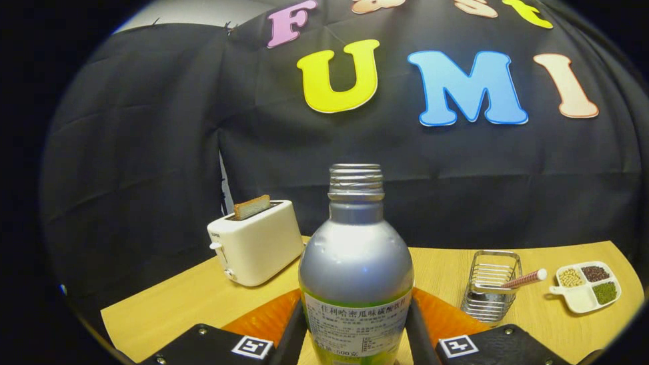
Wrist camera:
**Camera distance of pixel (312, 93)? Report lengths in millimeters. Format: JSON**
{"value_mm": 678}

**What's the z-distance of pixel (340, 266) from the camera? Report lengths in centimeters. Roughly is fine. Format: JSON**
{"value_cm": 9}

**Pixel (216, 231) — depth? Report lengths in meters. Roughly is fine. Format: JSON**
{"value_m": 0.41}

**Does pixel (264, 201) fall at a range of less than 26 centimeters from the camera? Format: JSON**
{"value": false}

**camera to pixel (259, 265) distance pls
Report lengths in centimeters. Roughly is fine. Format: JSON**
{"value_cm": 42}

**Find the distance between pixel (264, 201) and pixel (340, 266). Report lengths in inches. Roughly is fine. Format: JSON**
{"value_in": 18}

